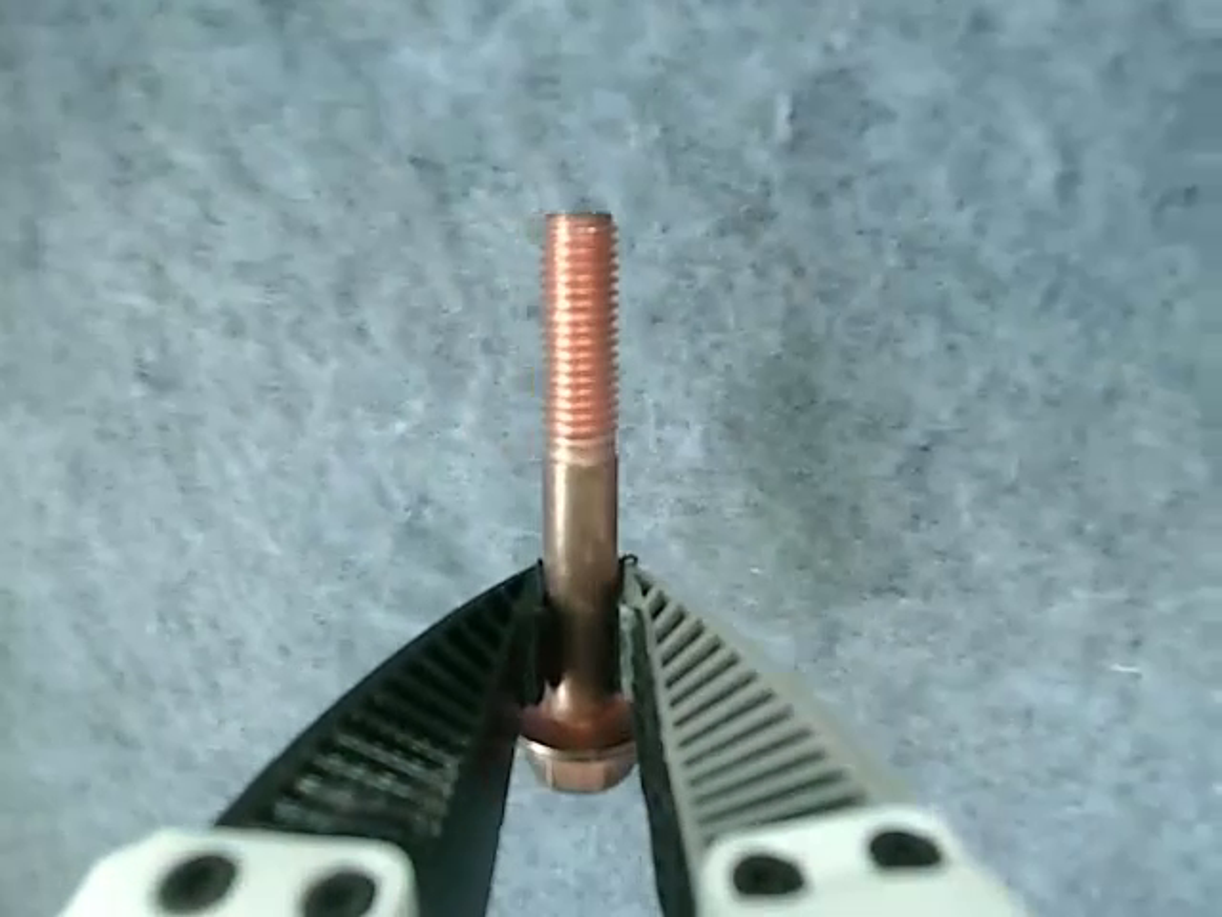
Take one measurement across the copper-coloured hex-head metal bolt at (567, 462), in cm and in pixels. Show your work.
Physical size: about 7.8 cm
Endpoints: (558, 214), (580, 791)
Size in pixels = sqrt((580 - 558)^2 + (791 - 214)^2) = 577 px
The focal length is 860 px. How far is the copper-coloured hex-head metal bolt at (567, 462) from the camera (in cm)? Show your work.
Distance = focal length * physical size / size in pixels = 860 * 7.8 / 577 = 11.6 cm
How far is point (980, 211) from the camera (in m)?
0.118
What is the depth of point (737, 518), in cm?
14.3
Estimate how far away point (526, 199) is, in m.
0.133
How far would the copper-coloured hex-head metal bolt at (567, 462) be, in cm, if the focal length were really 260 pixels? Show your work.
Distance = focal length * physical size / size in pixels = 260 * 7.8 / 577 = 3.5 cm
